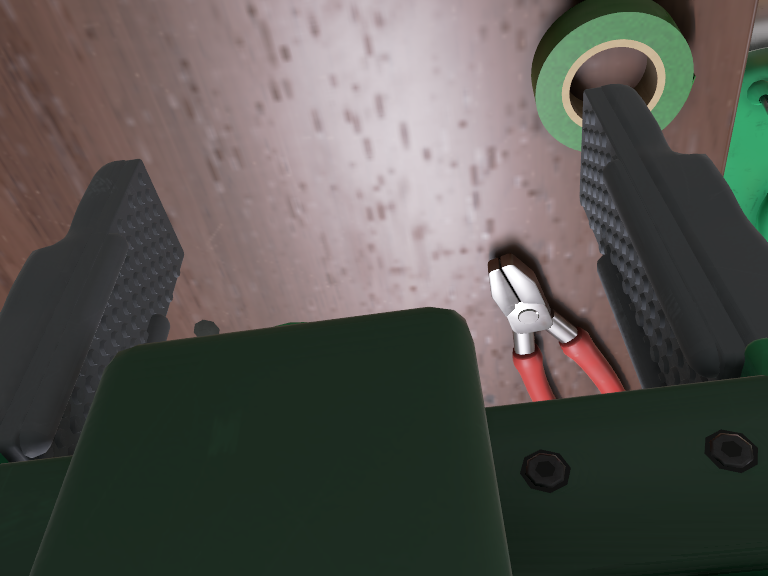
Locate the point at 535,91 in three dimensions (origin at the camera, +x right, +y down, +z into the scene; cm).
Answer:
(6.3, -8.1, 28.6)

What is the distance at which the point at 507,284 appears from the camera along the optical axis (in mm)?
367

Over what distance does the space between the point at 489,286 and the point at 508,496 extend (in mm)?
324

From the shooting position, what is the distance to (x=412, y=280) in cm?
38.7

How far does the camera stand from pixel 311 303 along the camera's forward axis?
1.327 feet

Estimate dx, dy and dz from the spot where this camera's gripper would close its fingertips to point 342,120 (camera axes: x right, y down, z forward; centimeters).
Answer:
(-1.5, -5.3, 16.5)

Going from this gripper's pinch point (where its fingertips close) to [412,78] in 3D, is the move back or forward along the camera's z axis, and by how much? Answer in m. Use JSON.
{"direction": "forward", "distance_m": 0.148}

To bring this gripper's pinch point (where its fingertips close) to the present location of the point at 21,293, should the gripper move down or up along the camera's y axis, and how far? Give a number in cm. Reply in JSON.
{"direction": "down", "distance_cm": 2.6}

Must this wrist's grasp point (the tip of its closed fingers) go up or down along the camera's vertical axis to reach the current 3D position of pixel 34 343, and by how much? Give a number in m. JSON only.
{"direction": "down", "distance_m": 0.034}

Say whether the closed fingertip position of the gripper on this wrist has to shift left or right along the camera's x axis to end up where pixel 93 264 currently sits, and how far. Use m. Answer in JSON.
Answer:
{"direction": "left", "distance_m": 0.048}

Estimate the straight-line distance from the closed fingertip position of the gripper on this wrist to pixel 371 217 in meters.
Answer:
0.203

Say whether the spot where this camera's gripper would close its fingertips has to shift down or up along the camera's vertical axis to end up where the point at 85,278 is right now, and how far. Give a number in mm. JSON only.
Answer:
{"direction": "down", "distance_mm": 23}

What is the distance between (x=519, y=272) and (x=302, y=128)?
133 millimetres

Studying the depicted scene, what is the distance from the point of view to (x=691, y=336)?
3.62 inches

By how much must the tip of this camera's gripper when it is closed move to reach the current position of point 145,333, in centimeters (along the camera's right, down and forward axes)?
(-4.5, 3.4, -1.6)

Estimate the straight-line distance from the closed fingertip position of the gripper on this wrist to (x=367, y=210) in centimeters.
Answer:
20.0

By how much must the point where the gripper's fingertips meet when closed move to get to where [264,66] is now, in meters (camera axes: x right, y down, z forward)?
(-0.049, -0.073, 0.149)

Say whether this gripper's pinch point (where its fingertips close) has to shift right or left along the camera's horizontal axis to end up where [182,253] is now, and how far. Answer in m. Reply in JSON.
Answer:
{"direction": "left", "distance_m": 0.045}

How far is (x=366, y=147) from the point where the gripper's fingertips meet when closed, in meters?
0.179

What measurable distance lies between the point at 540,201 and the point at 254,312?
17.9cm
